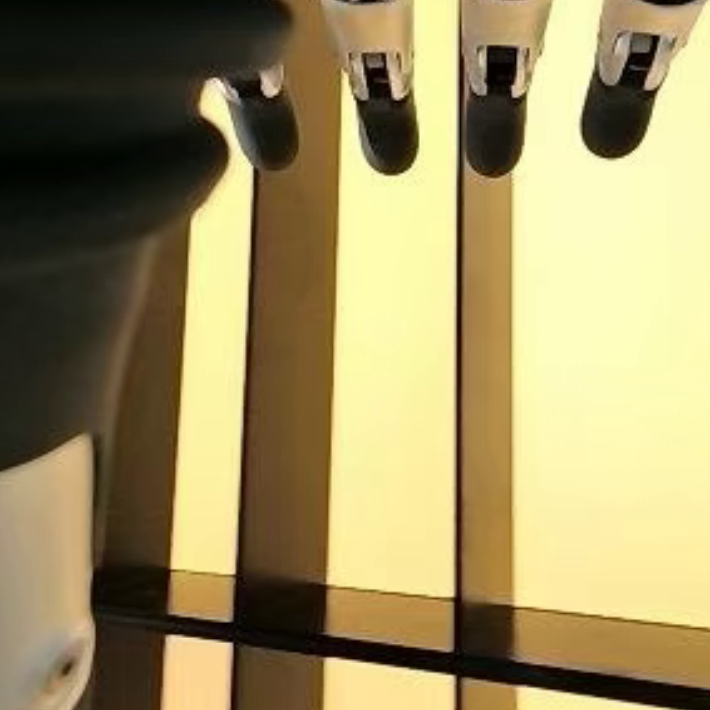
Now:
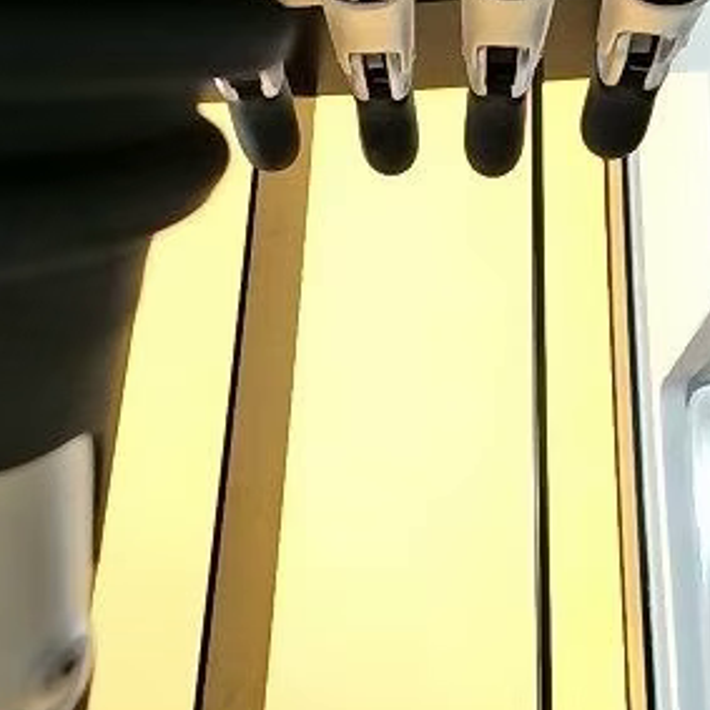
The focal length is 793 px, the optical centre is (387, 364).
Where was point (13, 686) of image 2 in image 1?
on the gripper
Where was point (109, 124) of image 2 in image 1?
on the gripper
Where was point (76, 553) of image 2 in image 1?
on the gripper
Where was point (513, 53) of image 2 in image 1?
on the gripper
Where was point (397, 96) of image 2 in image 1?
on the gripper
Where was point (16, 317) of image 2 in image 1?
on the gripper
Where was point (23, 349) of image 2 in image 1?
on the gripper
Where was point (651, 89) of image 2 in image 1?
on the gripper
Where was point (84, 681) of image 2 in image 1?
on the gripper
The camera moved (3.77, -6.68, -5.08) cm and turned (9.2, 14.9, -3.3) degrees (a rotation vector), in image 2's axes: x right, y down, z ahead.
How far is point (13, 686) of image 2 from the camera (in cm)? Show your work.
Match in image 1: it moves with the camera, so can't triangulate
Estimated depth ≈ 7.4 cm
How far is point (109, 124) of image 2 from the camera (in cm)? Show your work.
Match in image 1: it moves with the camera, so can't triangulate
Estimated depth ≈ 6.0 cm
